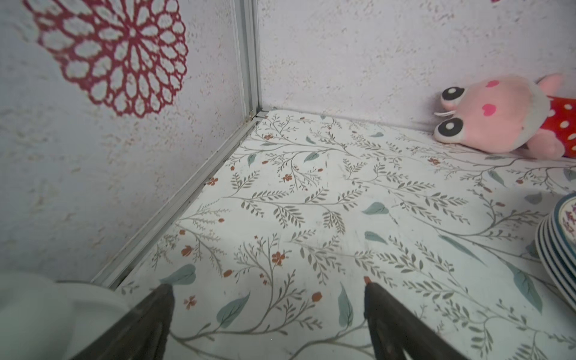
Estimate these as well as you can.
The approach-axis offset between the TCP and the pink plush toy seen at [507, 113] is 0.213 m.
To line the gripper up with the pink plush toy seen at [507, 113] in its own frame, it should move 0.322 m to the right and 0.040 m up.
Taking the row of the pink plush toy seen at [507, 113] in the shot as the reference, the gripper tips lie below it.
